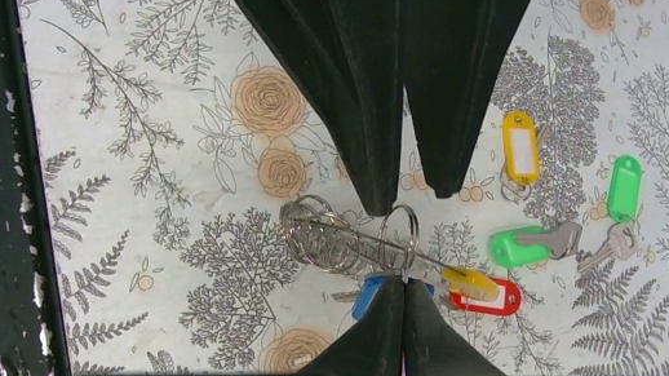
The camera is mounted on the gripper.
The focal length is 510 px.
1. At what distance from the camera does the green-tagged key at (625, 185) appear? A rough figure will do.
I'd say 14 inches.
2. Longest visible extent of the yellow tag at (519, 127)? A rough figure will do.
2 inches, roughly.
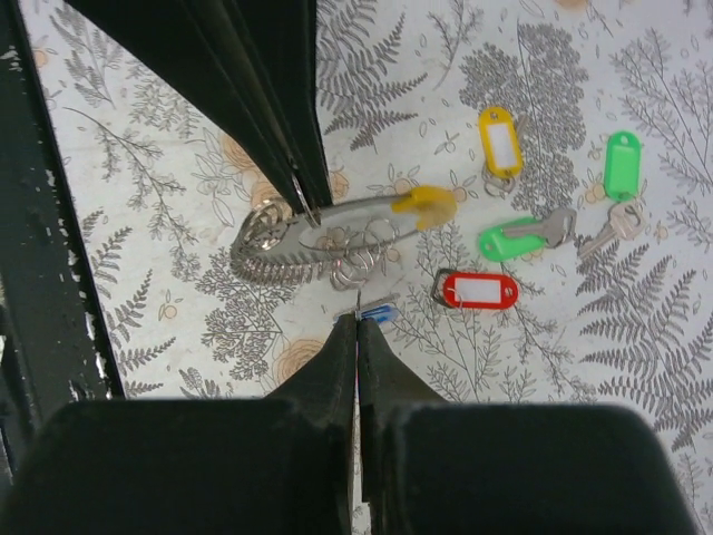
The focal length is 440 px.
3. At what distance from the camera does the yellow tag at (504, 156) appear? A rough figure will do.
I'd say 11 inches.
4. Longest visible extent of the red tag at (466, 290)? A rough figure will do.
2 inches, roughly.
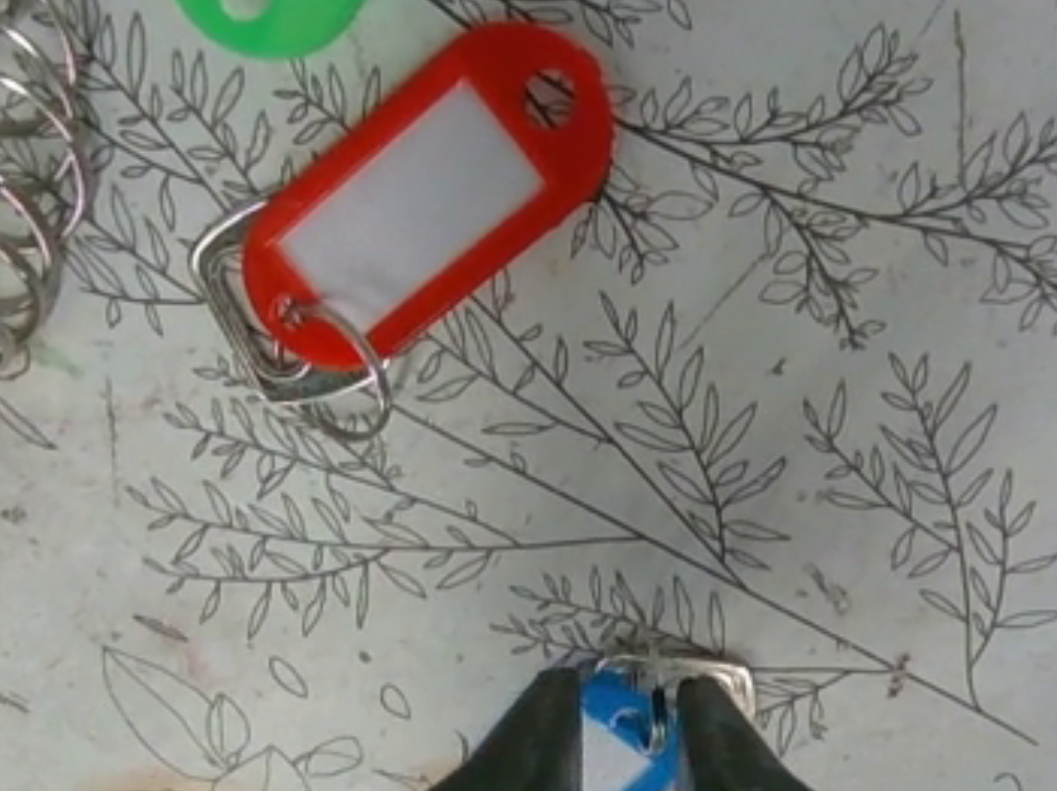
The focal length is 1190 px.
5. At what distance from the camera does the red tag appear? A rough figure will do.
I'd say 5 inches.
